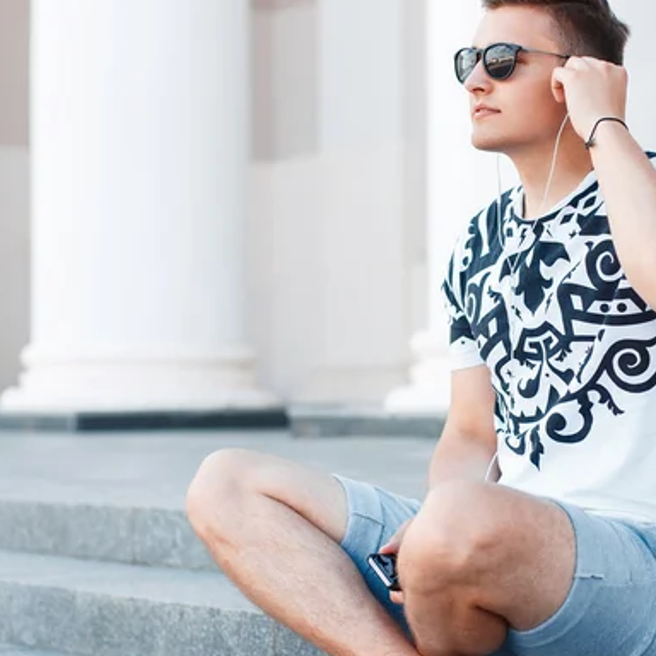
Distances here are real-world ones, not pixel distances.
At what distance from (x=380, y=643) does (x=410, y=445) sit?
6.92m

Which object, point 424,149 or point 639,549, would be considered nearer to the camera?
point 639,549

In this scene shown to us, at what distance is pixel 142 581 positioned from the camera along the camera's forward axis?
6.57 m

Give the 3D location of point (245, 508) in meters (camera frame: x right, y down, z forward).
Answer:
(-0.20, 0.44, 4.57)

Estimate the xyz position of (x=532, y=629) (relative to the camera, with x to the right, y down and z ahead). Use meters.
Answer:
(0.44, 0.66, 4.02)

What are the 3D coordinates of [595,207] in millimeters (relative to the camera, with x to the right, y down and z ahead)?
(638, -288, 4428)

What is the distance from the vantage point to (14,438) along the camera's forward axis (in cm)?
1362

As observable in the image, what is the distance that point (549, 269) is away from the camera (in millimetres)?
4425

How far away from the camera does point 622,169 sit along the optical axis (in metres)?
4.20

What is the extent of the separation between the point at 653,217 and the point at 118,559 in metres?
3.71

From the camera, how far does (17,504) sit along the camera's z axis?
7909 millimetres

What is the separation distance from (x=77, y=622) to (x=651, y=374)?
2.81 metres

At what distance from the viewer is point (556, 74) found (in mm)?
4386

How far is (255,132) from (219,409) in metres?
8.23

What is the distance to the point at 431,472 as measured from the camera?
15.8ft

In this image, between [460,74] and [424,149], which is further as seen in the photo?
[424,149]

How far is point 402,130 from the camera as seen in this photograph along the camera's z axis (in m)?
19.7

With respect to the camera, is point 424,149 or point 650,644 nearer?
point 650,644

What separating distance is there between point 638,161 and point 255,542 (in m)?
1.30

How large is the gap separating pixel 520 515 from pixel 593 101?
3.37 ft

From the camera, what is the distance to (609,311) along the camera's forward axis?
4.31 metres
